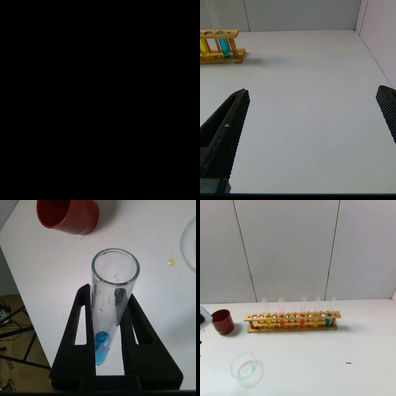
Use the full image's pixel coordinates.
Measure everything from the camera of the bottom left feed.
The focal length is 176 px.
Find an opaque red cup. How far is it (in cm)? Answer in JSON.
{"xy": [67, 214], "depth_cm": 27.0}
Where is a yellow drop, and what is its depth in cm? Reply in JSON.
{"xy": [171, 262], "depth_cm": 27.5}
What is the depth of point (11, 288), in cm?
94.4
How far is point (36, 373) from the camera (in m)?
1.76
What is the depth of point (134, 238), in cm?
30.6
